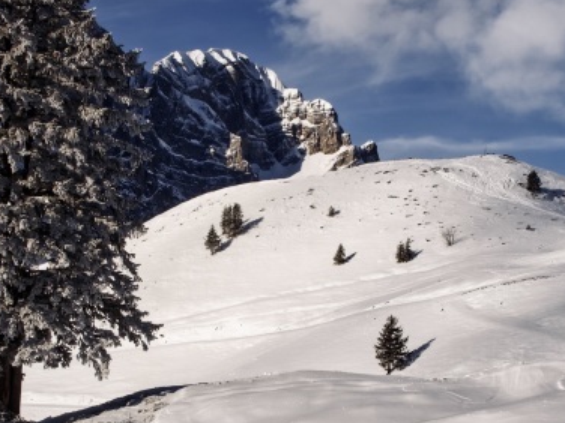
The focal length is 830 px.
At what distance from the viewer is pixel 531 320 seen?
30.9m

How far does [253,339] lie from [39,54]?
23596 mm

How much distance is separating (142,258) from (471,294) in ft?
90.2

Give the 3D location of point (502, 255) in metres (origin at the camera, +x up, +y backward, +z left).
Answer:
(-2.54, -46.24, -12.39)

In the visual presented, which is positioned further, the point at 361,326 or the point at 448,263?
the point at 448,263

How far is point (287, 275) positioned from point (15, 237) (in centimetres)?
3353

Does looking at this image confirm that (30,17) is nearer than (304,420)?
No

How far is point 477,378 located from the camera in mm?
14584

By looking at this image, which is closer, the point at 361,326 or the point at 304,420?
the point at 304,420

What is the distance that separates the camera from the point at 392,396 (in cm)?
1321

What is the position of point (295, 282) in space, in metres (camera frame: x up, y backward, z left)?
(-4.14, -47.37, -0.76)

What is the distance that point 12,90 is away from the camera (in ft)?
53.6

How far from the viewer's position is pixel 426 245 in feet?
162

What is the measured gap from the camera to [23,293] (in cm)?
1602

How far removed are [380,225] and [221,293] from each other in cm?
1179

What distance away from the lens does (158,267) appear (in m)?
53.6

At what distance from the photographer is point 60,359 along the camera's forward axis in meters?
16.0

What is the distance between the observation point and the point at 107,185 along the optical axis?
643 inches

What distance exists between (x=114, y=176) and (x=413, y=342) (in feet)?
57.6

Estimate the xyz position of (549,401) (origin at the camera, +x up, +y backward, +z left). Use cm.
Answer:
(-263, -1117, -368)

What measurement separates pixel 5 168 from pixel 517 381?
1041 centimetres

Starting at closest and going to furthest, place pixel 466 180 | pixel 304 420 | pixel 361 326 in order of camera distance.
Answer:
pixel 304 420, pixel 361 326, pixel 466 180

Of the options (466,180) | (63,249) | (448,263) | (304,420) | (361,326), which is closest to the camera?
(304,420)
